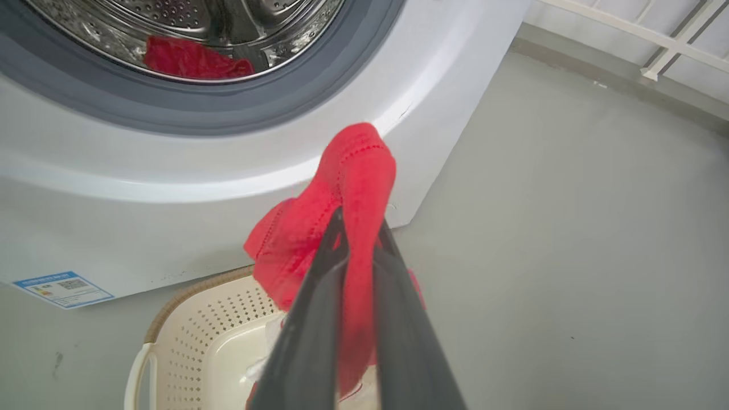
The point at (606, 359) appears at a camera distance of 19.8 in.
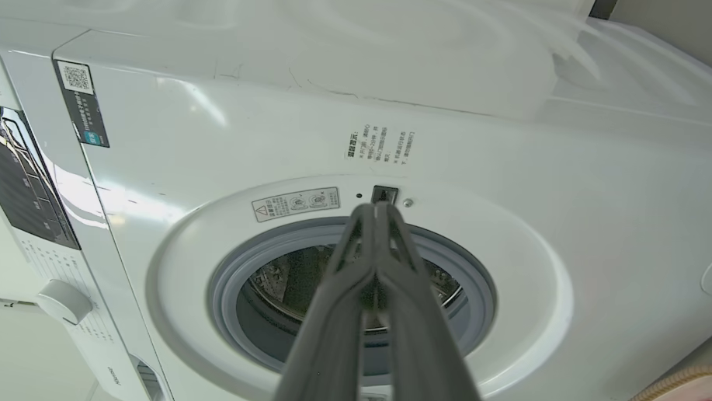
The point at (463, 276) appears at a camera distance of 15.9 in.
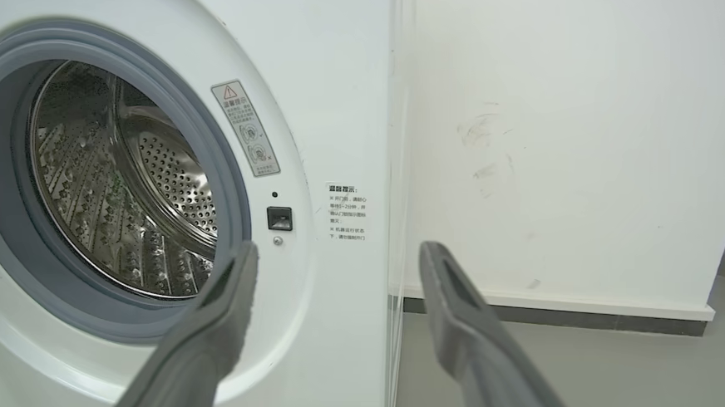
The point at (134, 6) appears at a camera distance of 12.6 in.
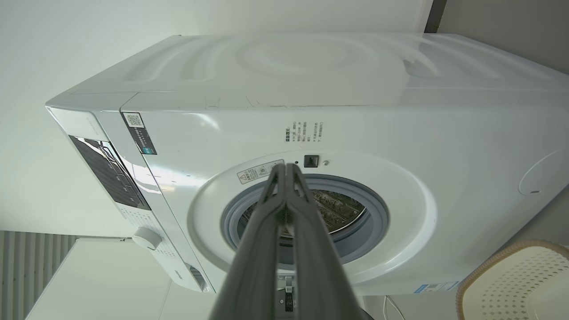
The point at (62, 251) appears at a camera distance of 54.0 in.
